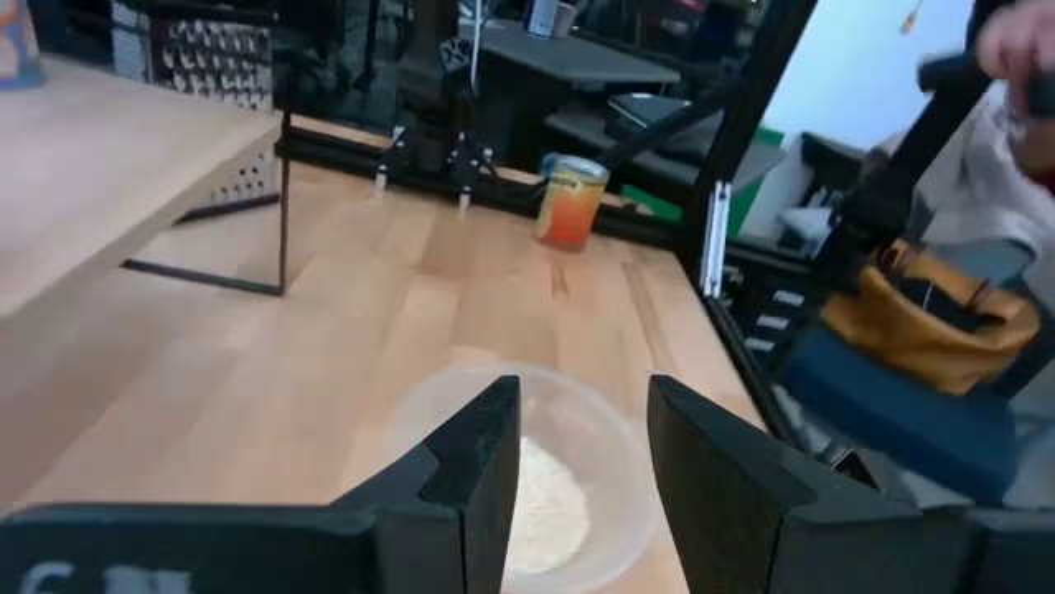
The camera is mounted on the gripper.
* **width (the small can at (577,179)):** 6.2 cm
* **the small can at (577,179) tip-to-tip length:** 10.8 cm
